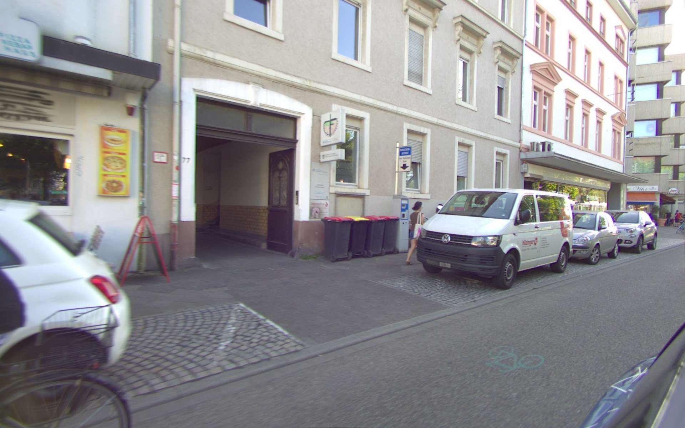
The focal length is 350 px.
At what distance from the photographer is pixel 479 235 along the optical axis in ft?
21.8

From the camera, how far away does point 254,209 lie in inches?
446

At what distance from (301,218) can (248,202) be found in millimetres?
3415

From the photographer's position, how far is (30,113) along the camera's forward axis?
18.7 feet

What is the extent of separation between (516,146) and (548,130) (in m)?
3.55

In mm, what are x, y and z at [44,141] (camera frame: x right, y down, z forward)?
(-4886, -1104, 5905)

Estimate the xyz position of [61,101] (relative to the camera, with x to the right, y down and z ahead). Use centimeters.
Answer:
(-464, -175, 594)

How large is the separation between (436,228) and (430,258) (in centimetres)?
61

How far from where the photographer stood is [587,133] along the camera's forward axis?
22.4 meters

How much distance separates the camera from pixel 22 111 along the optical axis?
18.5ft

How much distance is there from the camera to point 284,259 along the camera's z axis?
844 centimetres

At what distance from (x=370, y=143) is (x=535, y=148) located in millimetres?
10305

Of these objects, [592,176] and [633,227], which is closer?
[633,227]

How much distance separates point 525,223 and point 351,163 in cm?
493

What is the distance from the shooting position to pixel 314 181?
9159 millimetres

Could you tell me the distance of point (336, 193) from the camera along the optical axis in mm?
9630

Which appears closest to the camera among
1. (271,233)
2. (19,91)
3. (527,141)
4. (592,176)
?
(19,91)

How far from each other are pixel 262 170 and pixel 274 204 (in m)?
1.51

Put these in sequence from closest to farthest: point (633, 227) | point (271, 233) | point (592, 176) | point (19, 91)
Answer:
point (19, 91) < point (271, 233) < point (633, 227) < point (592, 176)

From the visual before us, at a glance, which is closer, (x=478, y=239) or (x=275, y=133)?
(x=478, y=239)

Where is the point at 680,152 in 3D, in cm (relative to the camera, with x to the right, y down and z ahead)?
(4332, -697, 4479)

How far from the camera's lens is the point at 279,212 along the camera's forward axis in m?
9.76

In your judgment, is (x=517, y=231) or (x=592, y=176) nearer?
(x=517, y=231)
